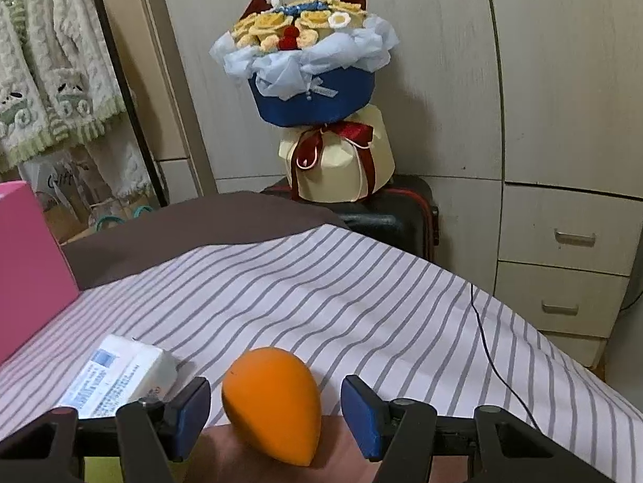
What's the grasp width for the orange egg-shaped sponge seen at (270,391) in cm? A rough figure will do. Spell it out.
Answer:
four centimetres
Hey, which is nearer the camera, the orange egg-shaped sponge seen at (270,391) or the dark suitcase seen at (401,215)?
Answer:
the orange egg-shaped sponge
